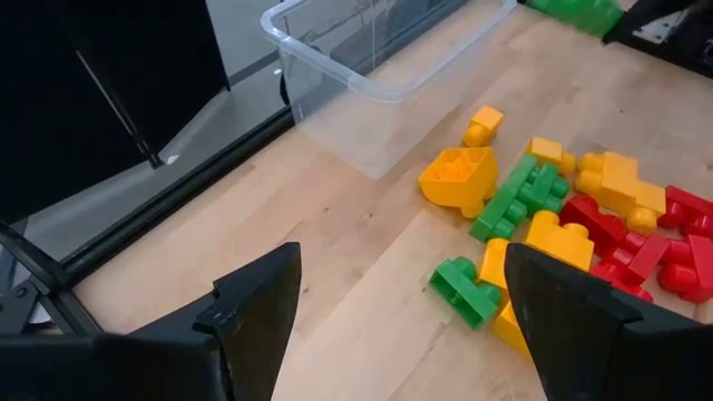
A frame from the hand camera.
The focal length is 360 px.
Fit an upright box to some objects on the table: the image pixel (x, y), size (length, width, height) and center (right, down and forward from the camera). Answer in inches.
- yellow toy block: [462, 178]; [3.0, 2.4, 2.4]; [4.5, -0.9, 16.0] in

